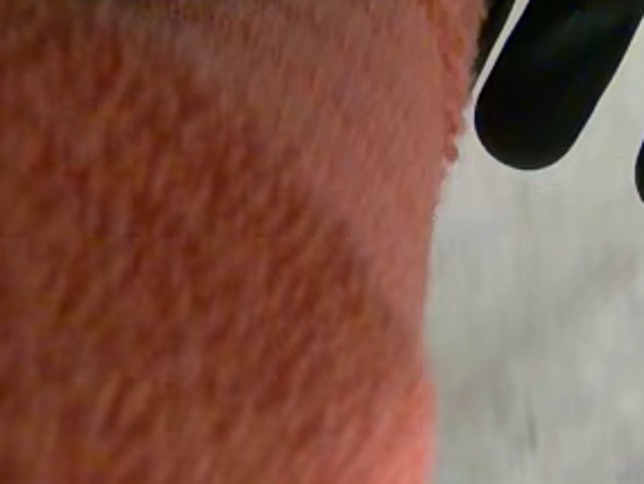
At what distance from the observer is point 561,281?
2.235 ft

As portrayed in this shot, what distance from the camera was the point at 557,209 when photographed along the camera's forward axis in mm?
702

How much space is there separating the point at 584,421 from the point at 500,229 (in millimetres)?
165

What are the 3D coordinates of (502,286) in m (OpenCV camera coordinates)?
(0.143, 0.035, 0.696)

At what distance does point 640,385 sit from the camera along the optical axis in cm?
63.7

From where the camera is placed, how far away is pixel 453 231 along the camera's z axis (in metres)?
0.725

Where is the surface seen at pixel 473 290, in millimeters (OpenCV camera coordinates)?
(121, 38, 703)

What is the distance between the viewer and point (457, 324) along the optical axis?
2.289 feet

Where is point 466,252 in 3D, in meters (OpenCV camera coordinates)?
(0.117, 0.008, 0.716)

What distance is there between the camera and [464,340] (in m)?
0.692

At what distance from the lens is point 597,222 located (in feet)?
2.256

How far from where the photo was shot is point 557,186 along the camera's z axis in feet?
2.324

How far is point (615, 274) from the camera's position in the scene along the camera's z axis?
66.9cm
